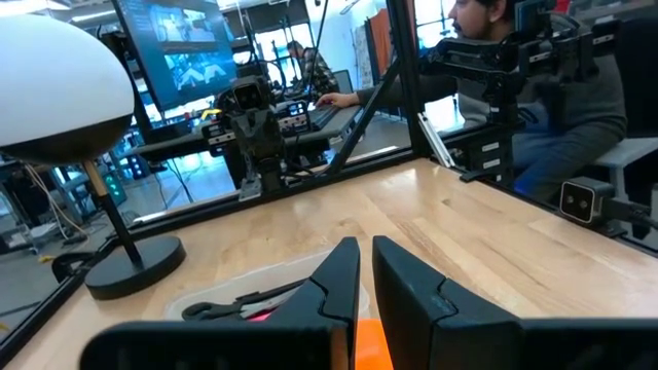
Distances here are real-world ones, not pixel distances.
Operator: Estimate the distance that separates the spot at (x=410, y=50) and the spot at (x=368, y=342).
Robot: roughly 64.8 cm
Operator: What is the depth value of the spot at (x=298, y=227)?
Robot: roughly 61.4 cm
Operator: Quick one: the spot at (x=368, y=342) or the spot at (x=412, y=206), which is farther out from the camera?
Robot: the spot at (x=412, y=206)
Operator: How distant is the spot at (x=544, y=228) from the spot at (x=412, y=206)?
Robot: roughly 20.7 cm
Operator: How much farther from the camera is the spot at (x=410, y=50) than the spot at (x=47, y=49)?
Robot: roughly 31.7 cm
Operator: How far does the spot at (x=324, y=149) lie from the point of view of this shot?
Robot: roughly 111.8 cm
